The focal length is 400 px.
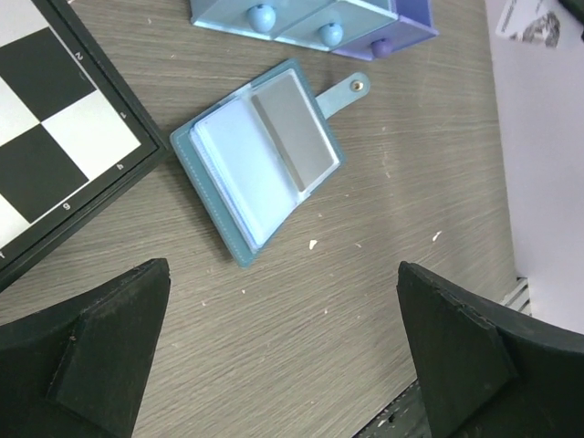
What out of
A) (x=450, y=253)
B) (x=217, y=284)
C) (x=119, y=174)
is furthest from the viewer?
(x=450, y=253)

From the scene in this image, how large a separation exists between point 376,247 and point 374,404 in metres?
0.16

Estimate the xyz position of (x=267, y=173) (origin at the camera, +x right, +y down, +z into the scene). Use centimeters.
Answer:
(-1.8, -3.4, 29.4)

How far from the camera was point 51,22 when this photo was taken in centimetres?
19.5

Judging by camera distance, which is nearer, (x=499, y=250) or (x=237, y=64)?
(x=237, y=64)

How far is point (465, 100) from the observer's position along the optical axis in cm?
59.7

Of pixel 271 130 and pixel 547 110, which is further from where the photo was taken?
pixel 547 110

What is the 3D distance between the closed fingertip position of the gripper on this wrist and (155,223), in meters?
0.13

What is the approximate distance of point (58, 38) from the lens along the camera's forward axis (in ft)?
0.65

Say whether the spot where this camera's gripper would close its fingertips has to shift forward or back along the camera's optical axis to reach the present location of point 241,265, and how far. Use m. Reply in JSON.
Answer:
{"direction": "forward", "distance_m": 0.125}

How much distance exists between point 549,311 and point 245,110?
747 millimetres

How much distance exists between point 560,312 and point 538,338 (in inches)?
31.34

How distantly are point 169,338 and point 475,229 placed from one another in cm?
50.2

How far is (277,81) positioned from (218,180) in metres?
0.11

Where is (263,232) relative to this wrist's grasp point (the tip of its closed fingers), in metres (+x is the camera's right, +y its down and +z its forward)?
(-0.016, -0.009, 0.133)

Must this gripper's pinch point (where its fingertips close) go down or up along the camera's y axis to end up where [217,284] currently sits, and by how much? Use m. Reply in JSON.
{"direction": "down", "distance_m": 0.027}

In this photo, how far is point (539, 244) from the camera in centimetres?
71.0

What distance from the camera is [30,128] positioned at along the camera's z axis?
0.19 meters

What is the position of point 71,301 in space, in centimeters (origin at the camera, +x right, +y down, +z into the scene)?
(-5.7, 2.1, 10.1)

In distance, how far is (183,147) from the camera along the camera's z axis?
23.9 centimetres

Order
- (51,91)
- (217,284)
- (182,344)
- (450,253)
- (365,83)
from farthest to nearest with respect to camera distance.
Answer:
(450,253) > (365,83) > (217,284) > (182,344) > (51,91)

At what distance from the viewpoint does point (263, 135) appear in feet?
0.98

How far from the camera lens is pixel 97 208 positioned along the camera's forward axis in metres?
0.20

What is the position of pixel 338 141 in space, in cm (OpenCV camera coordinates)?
(4.5, -7.4, 38.1)

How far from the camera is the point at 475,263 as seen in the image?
0.59 meters

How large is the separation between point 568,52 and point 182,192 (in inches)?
26.54

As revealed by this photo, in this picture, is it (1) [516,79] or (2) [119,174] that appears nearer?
(2) [119,174]
